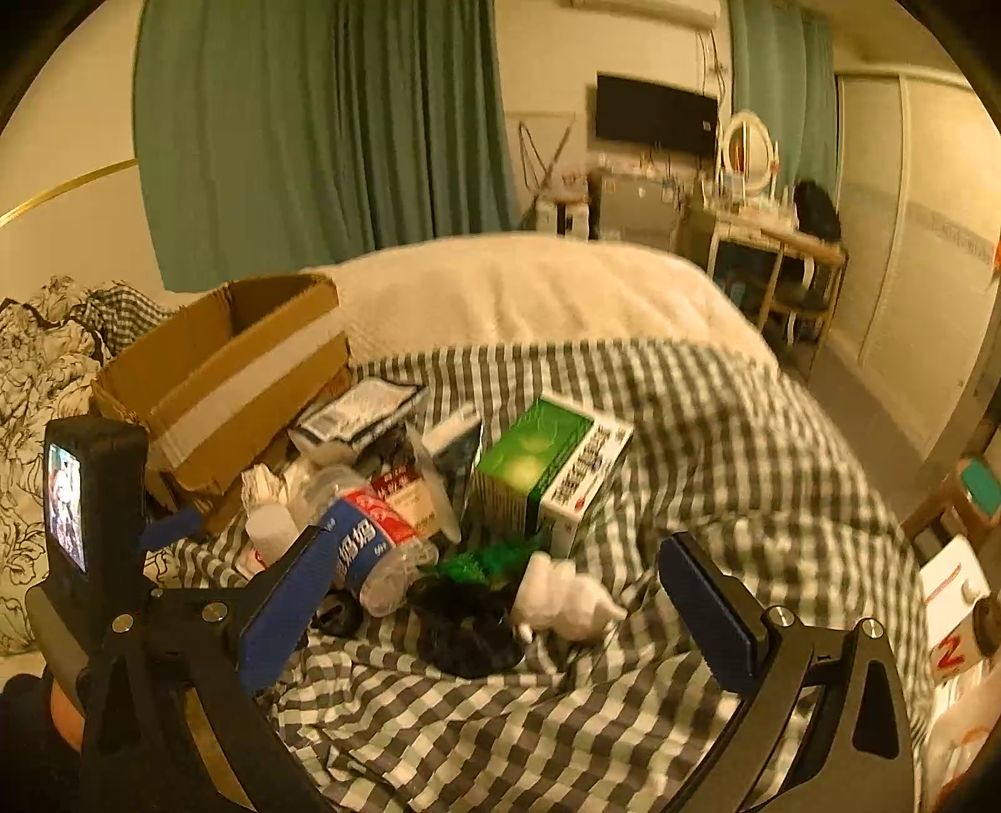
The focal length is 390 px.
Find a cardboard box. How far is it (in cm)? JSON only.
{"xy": [547, 473], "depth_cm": 24.5}
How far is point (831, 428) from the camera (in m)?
0.305
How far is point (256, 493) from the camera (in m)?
0.263
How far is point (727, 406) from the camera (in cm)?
28.9
